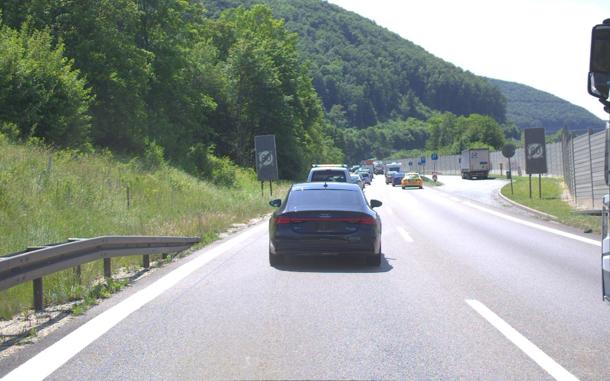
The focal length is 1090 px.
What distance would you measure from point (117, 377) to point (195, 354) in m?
1.16

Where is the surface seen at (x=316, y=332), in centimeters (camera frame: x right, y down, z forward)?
(14, 142, 1071)

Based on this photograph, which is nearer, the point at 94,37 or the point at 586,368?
the point at 586,368

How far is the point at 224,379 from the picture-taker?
825 centimetres

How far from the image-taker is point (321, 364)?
8.77 m

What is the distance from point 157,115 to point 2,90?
13.5 metres

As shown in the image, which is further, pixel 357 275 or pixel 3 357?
pixel 357 275

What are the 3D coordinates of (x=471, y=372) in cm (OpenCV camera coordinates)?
(132, 145, 855)

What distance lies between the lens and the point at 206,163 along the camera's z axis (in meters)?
59.6

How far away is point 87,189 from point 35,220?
6159 mm

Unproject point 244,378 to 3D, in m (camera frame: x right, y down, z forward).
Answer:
(-0.45, 1.46, 8.32)

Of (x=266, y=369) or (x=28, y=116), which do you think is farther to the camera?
(x=28, y=116)

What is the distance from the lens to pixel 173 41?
62.2m

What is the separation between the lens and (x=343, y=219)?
1708 centimetres

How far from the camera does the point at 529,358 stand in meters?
9.20

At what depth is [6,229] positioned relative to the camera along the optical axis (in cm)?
2031

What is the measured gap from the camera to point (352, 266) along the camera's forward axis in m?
18.1

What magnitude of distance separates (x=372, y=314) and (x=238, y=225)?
20.2 m

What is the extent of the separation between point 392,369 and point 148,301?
16.9 ft

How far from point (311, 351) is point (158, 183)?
1378 inches

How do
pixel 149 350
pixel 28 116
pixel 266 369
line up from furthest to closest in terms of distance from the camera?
1. pixel 28 116
2. pixel 149 350
3. pixel 266 369

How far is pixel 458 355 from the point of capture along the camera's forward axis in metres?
9.48

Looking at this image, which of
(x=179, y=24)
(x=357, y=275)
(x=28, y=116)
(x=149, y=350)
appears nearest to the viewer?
(x=149, y=350)
